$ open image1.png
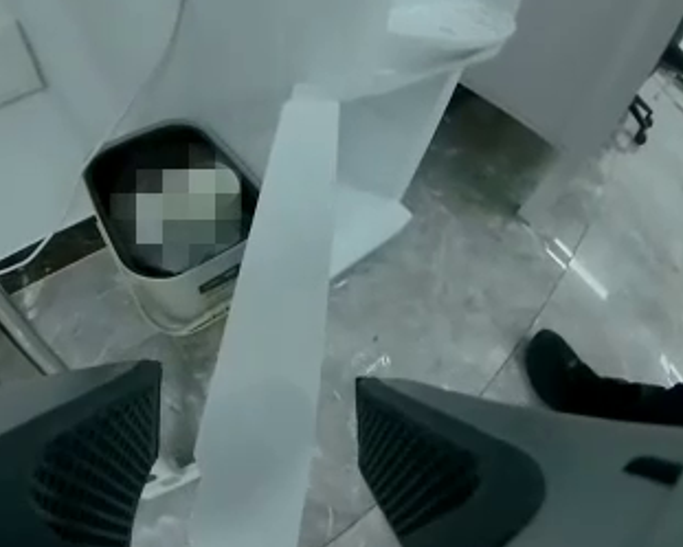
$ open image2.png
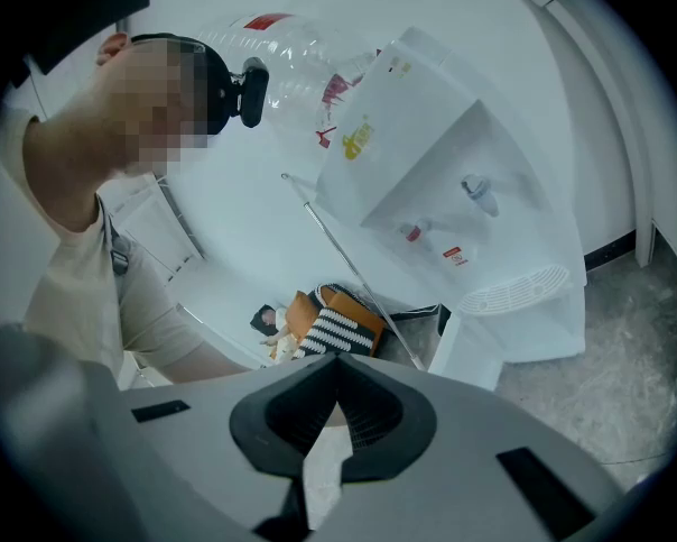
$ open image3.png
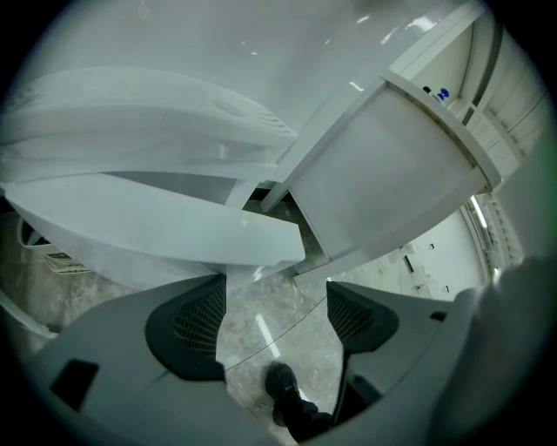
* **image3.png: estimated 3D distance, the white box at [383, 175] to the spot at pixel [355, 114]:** 23 cm
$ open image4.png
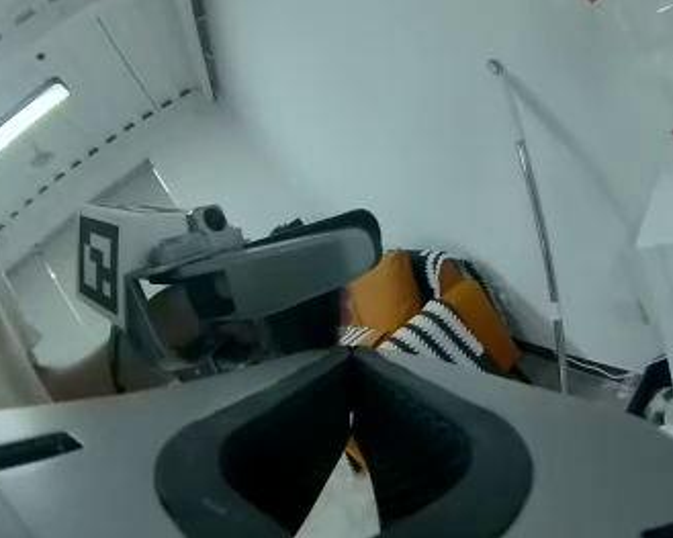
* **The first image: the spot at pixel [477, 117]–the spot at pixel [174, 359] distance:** 113 cm
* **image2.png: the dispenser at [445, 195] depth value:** 21 cm
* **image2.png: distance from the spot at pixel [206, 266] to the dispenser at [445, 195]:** 384 cm
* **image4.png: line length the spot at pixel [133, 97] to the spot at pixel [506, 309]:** 339 cm
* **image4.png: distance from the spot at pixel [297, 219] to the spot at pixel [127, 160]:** 203 cm
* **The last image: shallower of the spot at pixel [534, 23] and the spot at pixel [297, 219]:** the spot at pixel [534, 23]
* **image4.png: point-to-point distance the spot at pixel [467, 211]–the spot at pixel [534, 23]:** 62 cm
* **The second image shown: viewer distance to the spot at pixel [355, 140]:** 18 cm
